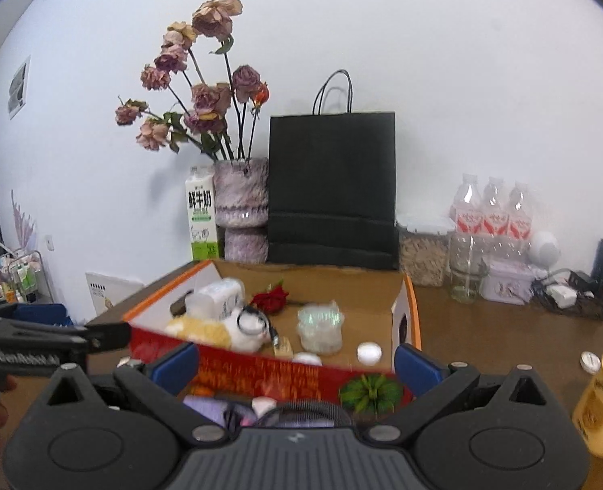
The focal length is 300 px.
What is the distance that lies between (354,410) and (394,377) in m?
0.056

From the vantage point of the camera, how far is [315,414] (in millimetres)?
235

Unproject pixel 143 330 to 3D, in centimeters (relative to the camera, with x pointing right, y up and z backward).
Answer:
(-17.5, -9.1, -28.9)

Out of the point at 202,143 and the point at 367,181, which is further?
the point at 202,143

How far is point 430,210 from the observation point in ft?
2.024

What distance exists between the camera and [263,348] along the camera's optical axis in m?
0.363

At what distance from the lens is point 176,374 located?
100mm

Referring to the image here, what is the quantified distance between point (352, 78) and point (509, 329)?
584 millimetres

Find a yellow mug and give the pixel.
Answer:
[597, 405]

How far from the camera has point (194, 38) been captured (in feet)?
1.566

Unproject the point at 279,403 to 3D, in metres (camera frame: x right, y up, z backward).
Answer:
(-0.020, -0.143, -0.244)

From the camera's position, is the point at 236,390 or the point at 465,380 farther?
the point at 236,390

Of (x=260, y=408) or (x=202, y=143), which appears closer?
(x=260, y=408)

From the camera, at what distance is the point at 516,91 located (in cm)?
47.1

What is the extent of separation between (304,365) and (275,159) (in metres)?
0.445

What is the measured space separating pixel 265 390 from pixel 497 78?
0.723 metres

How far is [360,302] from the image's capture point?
0.461 m

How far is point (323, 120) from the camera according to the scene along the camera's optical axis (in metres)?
0.542
